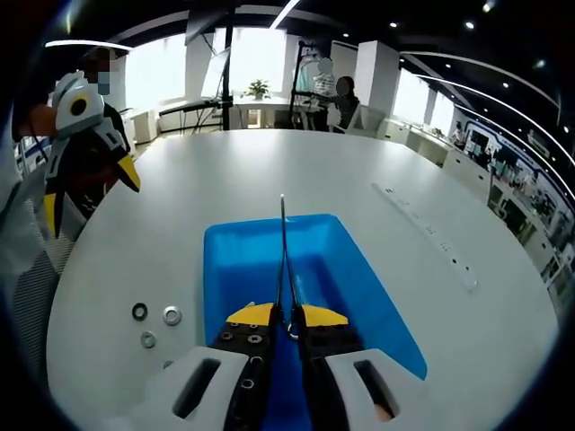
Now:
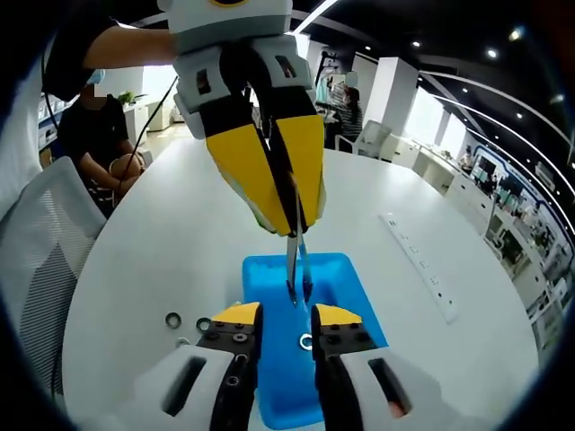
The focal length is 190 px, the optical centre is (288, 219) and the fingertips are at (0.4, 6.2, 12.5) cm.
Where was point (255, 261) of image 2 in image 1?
[221, 231]
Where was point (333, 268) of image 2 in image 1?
[322, 234]
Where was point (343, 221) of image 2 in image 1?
[334, 190]
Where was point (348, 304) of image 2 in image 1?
[344, 275]
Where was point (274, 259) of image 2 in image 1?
[246, 227]
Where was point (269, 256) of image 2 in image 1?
[238, 223]
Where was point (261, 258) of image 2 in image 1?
[229, 226]
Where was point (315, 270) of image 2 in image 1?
[299, 237]
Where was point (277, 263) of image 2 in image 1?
[250, 232]
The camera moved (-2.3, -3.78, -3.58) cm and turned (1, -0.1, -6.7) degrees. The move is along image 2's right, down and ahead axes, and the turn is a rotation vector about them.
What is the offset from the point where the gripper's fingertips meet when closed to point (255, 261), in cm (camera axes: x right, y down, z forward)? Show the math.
Match in image 1: (221, 231)
Lens distortion: small
Corrected for the turn = (221, 231) rotated by (-1, 0.1, 6.7) degrees = (220, 226)
Disparity in x = 220 - 255 = -35 px
Pixels from centre = 220 - 288 = -68 px
Depth = (focal length * move right - pixels from centre * move ahead) / disparity = (190 * (-2.3) - (-68) * (-3.58)) / (-35) = (-437 - 243.44) / (-35) = -680.44 / (-35) = 19.4 cm
Right of the camera ~ -3.5 cm
Down from the camera ~ 4.4 cm
From the fingertips = (right, down, depth) - fingertips = (-3.5, 4.4, 19.4) - (0.4, 6.2, 12.5) = (-3.9, -1.8, 6.9) cm
Would the fingertips close on that exact spot? no
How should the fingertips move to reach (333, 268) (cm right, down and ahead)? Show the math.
Match in image 1: (322, 234)
Lens distortion: too large to triangulate
Depth by eye ~ 22.3 cm
Right of the camera ~ 5.5 cm
Down from the camera ~ 6.1 cm
From the fingertips = (right, down, depth) - fingertips = (5.5, 6.1, 22.3) - (0.4, 6.2, 12.5) = (5.1, -0.1, 9.8) cm
Would the fingertips close on that exact spot? no
